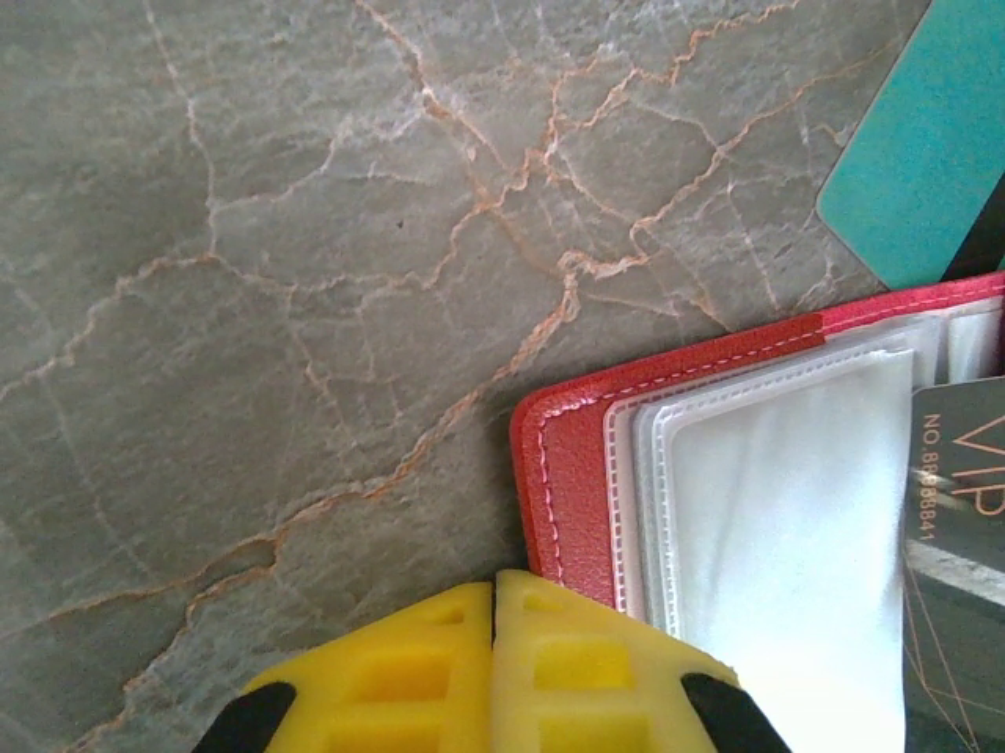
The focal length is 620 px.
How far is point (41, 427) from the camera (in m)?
0.067
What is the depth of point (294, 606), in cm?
8.2
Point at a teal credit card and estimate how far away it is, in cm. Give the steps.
Location: (913, 196)
Edges: (911, 38), (911, 286)
Apparent size = 286 - 38 = 248 px
Actual size ~ 4.1 cm
Depth = focal length * actual size / apparent size = 620 * 4.1 / 248 = 10.2 cm
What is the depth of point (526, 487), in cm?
8.5
